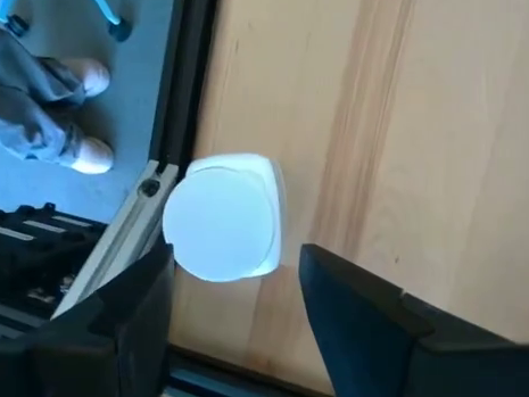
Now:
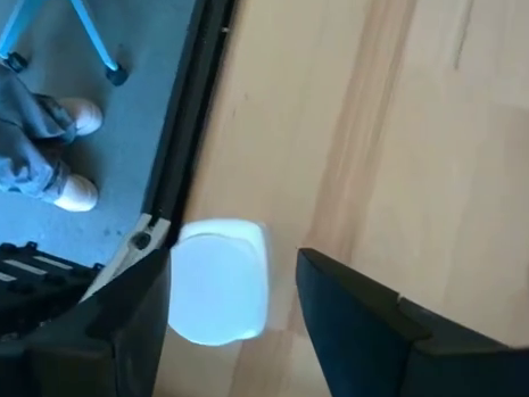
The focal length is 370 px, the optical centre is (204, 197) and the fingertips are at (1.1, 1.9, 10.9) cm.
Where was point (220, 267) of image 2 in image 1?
[226, 200]
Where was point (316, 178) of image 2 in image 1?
[329, 107]
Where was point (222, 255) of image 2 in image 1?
[228, 189]
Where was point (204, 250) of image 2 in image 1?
[209, 185]
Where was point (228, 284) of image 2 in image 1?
[235, 217]
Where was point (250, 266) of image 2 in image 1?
[259, 199]
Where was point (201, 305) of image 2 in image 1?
[209, 240]
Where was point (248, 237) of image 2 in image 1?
[257, 169]
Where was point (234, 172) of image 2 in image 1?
[241, 110]
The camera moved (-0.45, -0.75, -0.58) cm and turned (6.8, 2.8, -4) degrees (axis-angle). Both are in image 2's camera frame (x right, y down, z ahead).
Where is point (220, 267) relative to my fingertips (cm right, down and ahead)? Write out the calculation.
Same point in image 1: (226, 200)
Lens distortion: small
With the camera's turn undone = (226, 200) rotated by (-6.8, -2.8, 4) degrees = (206, 245)
Shift in y = 245 - 267 = -22 px
Pixels from centre = 245 - 197 = 48 px
Depth = (focal length × move down - pixels from centre × move ahead) / shift = (370 × (-0.75) - 48 × (-0.58)) / (-22) = (-277.5 - (-27.84)) / (-22) = -249.66 / (-22) = 11.3 cm
Right of the camera = (x - centre x) × depth / focal length = (220 - 204) × 11.3 / 370 = 0.5 cm
Down from the camera = (y - centre y) × depth / focal length = (267 - 197) × 11.3 / 370 = 2.1 cm
Offset = (right, down, depth) - fingertips = (0.5, 2.1, 11.3) - (1.1, 1.9, 10.9) = (-0.6, 0.2, 0.4) cm
If I closed now, would that point be between the fingertips? yes
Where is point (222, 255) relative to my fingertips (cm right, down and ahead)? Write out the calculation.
Same point in image 1: (228, 189)
Lens distortion: small
With the camera's turn undone = (228, 189) rotated by (-6.8, -2.8, 4) degrees = (209, 234)
Shift in y = 234 - 255 = -21 px
Pixels from centre = 234 - 197 = 37 px
Depth = (focal length × move down - pixels from centre × move ahead) / shift = (370 × (-0.75) - 37 × (-0.58)) / (-21) = (-277.5 - (-21.46)) / (-21) = -256.04 / (-21) = 12.2 cm
Right of the camera = (x - centre x) × depth / focal length = (222 - 204) × 12.2 / 370 = 0.6 cm
Down from the camera = (y - centre y) × depth / focal length = (255 - 197) × 12.2 / 370 = 1.9 cm
Offset = (right, down, depth) - fingertips = (0.6, 1.9, 12.2) - (1.1, 1.9, 10.9) = (-0.5, 0.0, 1.3) cm
If I closed now, would that point be between the fingertips? maybe
